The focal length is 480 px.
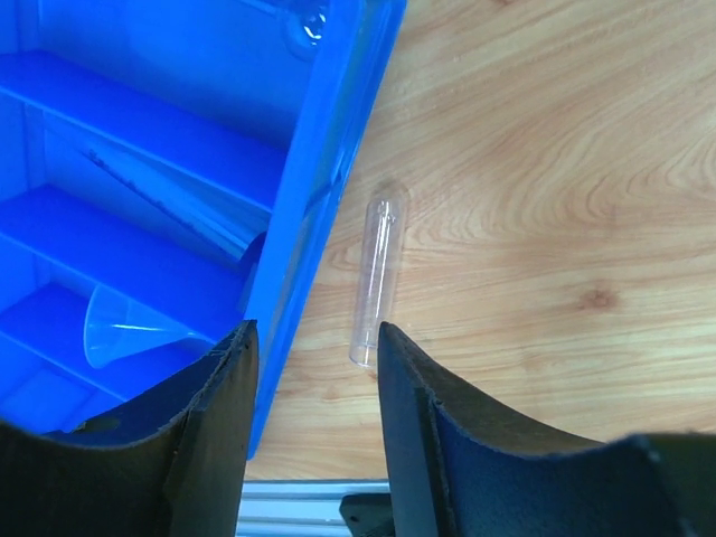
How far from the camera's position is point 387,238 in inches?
9.99

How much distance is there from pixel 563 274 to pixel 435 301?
64 mm

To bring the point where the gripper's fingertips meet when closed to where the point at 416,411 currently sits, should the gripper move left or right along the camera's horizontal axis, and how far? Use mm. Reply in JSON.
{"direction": "right", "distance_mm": 23}

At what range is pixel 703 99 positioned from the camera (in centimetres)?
19.0

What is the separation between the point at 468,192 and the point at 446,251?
3.2cm

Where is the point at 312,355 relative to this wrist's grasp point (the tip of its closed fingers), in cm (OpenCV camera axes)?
(-1.7, 3.6, 15.9)

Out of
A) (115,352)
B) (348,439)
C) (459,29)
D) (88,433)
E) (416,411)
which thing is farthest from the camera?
(348,439)

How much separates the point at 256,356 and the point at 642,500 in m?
0.102

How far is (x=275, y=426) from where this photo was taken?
0.350 metres

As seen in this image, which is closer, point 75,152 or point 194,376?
point 194,376

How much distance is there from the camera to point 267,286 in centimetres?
18.0

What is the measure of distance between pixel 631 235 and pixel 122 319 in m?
0.266

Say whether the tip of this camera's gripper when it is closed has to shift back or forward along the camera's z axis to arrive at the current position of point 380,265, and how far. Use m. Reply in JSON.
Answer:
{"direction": "forward", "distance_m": 0.114}

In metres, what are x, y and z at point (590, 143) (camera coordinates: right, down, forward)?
(0.096, -0.052, 0.207)

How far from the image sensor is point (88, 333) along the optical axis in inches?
10.22

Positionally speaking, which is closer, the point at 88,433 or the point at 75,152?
the point at 88,433

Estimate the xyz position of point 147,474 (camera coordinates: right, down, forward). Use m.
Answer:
(-0.022, 0.021, 0.048)

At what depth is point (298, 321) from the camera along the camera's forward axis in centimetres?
28.6

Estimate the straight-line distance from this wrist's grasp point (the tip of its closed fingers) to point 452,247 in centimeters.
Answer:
11.8

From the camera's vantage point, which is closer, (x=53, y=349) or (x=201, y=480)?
(x=201, y=480)

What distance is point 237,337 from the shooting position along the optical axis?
4.84 inches

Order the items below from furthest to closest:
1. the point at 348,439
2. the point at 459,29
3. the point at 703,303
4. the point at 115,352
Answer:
the point at 348,439 > the point at 115,352 > the point at 703,303 > the point at 459,29

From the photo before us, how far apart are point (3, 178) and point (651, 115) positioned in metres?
0.324

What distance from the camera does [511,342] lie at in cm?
26.2

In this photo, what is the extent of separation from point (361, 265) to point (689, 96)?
0.157m

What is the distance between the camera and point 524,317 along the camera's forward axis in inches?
9.95

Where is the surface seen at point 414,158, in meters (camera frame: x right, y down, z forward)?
(0.026, -0.052, 0.231)
